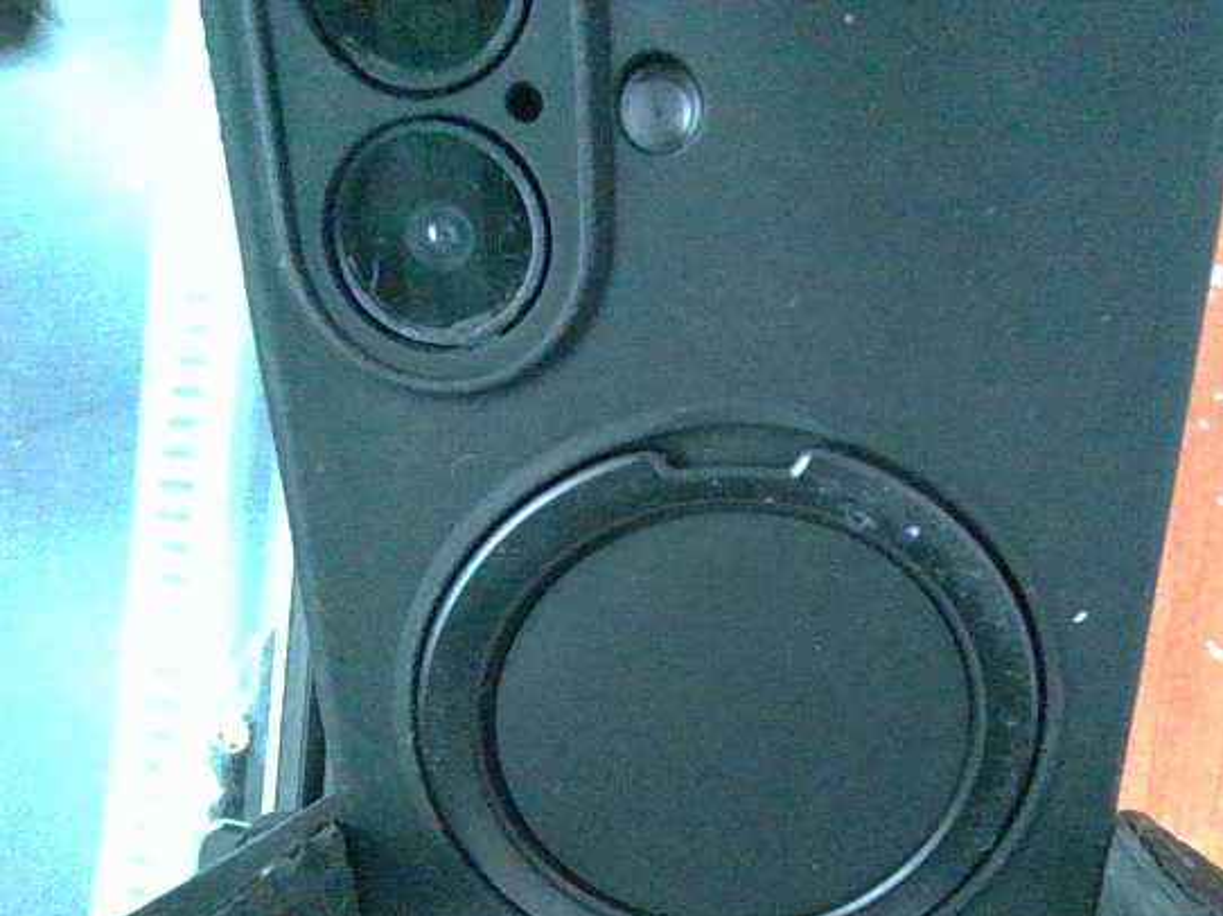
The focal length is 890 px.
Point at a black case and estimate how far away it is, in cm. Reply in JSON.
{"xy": [729, 585], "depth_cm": 7.2}
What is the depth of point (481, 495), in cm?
6.9
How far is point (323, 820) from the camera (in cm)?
7.9
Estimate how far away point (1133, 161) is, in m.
0.063
